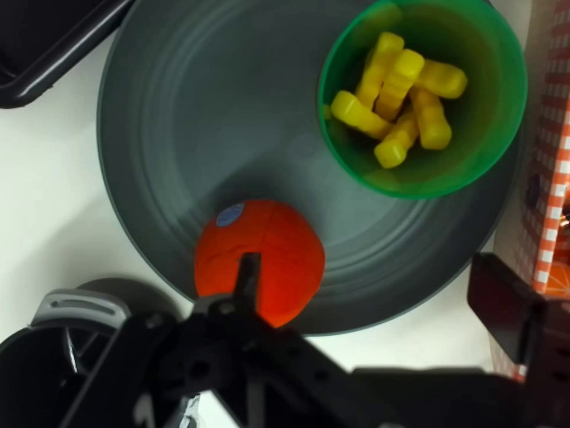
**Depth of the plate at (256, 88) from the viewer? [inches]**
Its depth is about 11.1 inches.

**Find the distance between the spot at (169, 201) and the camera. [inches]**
Somewhere near 11.8 inches.

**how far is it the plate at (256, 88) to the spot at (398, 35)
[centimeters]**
Estimated: 10.7 centimeters.

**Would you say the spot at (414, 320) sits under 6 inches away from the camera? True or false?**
false

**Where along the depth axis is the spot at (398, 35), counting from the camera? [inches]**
I'd say 7.9 inches.

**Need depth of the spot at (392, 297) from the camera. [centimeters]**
Depth: 30.1 centimeters.

